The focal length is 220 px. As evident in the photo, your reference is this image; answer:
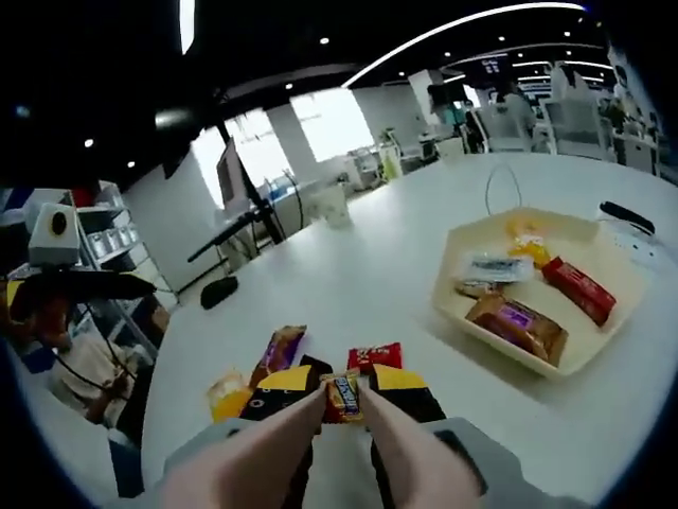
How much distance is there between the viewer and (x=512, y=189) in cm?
33.2

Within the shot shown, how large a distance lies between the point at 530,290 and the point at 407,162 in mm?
3664

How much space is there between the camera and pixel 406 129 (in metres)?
4.996

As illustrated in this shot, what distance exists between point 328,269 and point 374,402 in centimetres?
27.3

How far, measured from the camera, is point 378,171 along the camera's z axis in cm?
397.1

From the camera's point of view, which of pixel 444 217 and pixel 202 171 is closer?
pixel 444 217

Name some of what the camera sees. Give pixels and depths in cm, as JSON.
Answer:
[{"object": "white table", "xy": [371, 292], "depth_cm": 25.0}, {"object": "small orange candy", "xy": [343, 393], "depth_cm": 10.2}]

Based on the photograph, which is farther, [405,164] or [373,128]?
[373,128]

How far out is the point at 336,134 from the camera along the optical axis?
450.4cm

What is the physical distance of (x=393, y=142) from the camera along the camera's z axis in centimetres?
318.0

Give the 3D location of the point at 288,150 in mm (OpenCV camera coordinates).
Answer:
(-1136, -2383, 4211)

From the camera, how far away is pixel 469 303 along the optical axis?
0.550 feet

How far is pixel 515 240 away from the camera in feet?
0.629

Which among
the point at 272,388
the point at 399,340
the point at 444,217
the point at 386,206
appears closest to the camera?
the point at 272,388

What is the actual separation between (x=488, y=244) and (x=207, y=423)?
356mm

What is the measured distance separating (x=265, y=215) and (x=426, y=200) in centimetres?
56.7

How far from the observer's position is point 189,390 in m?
0.199

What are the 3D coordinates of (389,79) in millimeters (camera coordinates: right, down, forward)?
(1217, -4797, 4293)
